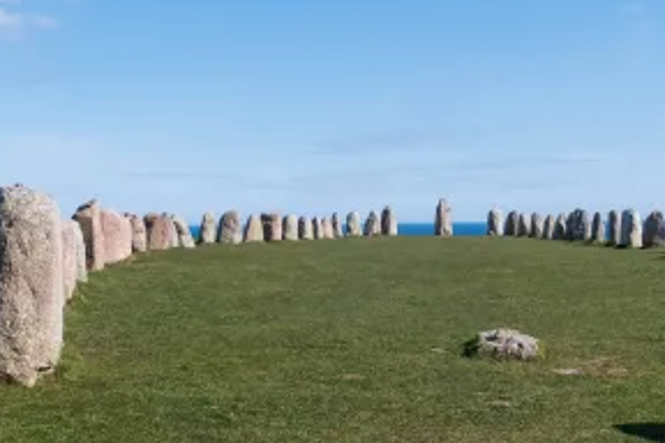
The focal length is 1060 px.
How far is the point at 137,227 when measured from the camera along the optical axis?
120 feet

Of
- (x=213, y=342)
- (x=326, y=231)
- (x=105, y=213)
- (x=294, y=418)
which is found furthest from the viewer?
(x=326, y=231)

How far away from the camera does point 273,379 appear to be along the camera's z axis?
14.3m

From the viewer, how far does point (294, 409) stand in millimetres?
12572

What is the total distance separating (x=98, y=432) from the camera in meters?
11.6

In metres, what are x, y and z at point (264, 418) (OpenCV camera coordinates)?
(-0.76, 2.23, 12.14)

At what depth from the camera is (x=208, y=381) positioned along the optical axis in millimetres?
14239

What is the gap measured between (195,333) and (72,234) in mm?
5506

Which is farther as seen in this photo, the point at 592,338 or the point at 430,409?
the point at 592,338

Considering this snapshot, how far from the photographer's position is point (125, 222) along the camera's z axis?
32058mm

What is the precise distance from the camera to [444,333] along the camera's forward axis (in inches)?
710

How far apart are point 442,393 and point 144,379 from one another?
13.1ft

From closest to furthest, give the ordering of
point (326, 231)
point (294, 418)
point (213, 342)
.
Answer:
point (294, 418) < point (213, 342) < point (326, 231)

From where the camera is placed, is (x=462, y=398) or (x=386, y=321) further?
(x=386, y=321)

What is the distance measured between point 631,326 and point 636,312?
74.3 inches

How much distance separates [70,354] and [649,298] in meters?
12.9

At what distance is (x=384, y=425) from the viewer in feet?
38.6

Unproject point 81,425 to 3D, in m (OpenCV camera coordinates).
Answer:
(-2.71, 2.23, 11.88)

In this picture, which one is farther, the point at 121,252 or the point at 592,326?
the point at 121,252

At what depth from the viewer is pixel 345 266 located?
30837 mm

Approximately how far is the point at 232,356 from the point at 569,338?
5.67 meters

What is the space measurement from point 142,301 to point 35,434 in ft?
34.6

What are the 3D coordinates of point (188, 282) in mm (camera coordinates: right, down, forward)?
(-3375, 1443, 25416)
